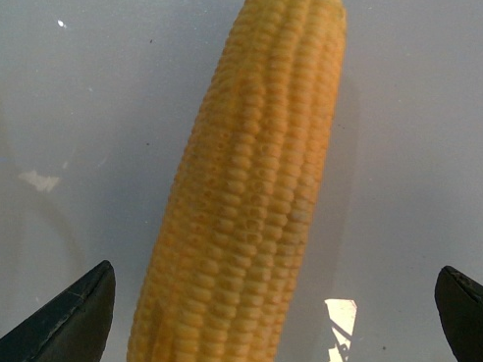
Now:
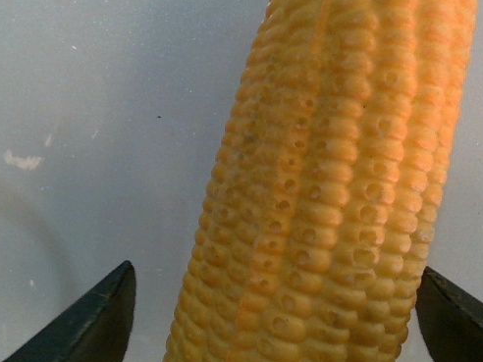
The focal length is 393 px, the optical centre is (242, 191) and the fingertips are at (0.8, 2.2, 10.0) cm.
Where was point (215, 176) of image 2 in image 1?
[175, 179]
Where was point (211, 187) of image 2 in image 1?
[172, 186]
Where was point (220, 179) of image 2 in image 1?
[177, 180]
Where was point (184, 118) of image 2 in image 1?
[164, 143]
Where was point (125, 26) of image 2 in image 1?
[128, 78]
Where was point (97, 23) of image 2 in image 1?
[110, 73]
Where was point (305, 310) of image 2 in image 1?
[218, 256]
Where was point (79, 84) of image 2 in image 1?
[93, 119]
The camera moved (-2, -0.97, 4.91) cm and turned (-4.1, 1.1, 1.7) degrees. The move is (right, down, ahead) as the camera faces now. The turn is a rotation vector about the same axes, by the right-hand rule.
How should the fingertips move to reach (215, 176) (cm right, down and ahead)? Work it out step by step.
In image 1: (175, 179)
Lens distortion: small
Corrected for the turn = (175, 179) rotated by (4.1, -1.1, -1.7) degrees = (166, 153)
Parallax in x = 166 - 215 = -49 px
Pixels from centre = 166 - 242 = -76 px
Depth = (focal length × move right - pixels from centre × move ahead) / parallax = (393 × (-2) - (-76) × 4.91) / (-49) = (-786 - (-373.16)) / (-49) = -412.84 / (-49) = 8.4 cm
Right of the camera = (x - centre x) × depth / focal length = (215 - 242) × 8.4 / 393 = -0.6 cm
Down from the camera = (y - centre y) × depth / focal length = (176 - 191) × 8.4 / 393 = -0.3 cm
Offset = (right, down, depth) - fingertips = (-0.6, -0.3, 8.4) - (0.8, 2.2, 10.0) = (-1.4, -2.5, -1.6) cm
Between the fingers? no
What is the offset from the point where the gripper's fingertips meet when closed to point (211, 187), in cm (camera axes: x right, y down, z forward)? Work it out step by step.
In image 1: (172, 186)
Lens distortion: small
Corrected for the turn = (172, 186) rotated by (4.1, -1.1, -1.7) degrees = (163, 160)
Parallax in x = 163 - 211 = -48 px
Pixels from centre = 163 - 242 = -79 px
Depth = (focal length × move right - pixels from centre × move ahead) / parallax = (393 × (-2) - (-79) × 4.91) / (-48) = (-786 - (-387.89)) / (-48) = -398.11 / (-48) = 8.3 cm
Right of the camera = (x - centre x) × depth / focal length = (211 - 242) × 8.3 / 393 = -0.7 cm
Down from the camera = (y - centre y) × depth / focal length = (187 - 191) × 8.3 / 393 = -0.1 cm
Offset = (right, down, depth) - fingertips = (-0.7, -0.1, 8.3) - (0.8, 2.2, 10.0) = (-1.5, -2.3, -1.7) cm
Between the fingers? no
